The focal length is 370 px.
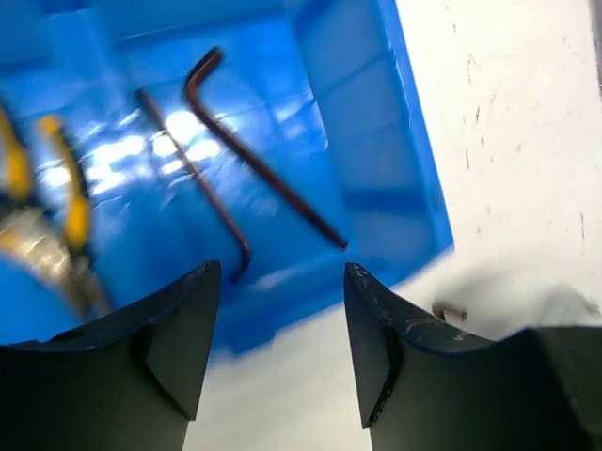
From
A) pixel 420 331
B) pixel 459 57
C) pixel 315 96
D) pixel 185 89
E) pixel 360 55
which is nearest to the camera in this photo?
pixel 420 331

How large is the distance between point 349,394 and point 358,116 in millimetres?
238

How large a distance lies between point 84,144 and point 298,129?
0.152 m

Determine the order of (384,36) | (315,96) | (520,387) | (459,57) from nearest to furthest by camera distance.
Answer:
(520,387)
(384,36)
(315,96)
(459,57)

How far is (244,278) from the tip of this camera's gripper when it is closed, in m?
0.143

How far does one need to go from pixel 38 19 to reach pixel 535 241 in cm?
44.2

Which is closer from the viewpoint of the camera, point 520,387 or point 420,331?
point 520,387

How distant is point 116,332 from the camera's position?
0.077 metres

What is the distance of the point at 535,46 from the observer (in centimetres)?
35.6

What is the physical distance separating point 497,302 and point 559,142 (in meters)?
0.177

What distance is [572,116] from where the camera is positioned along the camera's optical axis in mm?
378

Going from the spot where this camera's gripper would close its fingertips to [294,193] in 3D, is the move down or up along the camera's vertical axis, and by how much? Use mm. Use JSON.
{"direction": "up", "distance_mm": 45}

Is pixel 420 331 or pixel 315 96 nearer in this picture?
pixel 420 331

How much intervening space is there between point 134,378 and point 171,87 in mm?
232

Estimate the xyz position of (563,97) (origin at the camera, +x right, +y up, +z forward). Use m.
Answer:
(0.276, 0.135, 0.372)

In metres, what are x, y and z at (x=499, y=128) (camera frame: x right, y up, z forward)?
(0.197, 0.097, 0.350)

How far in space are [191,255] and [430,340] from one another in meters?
0.223

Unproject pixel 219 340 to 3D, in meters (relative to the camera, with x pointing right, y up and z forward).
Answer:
(-0.048, -0.072, 0.239)

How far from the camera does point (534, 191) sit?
0.370 metres

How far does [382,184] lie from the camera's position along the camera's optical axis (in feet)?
0.815

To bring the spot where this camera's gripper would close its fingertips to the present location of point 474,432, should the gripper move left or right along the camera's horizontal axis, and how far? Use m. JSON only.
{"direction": "right", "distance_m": 0.029}

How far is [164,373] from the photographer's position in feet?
0.290

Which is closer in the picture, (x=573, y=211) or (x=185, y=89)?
(x=185, y=89)

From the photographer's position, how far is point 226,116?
271mm

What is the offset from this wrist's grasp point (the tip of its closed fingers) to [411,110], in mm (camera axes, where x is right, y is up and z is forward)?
(70, 82, 51)

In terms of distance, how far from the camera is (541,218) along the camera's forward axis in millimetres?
377

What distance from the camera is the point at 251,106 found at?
27.6 cm
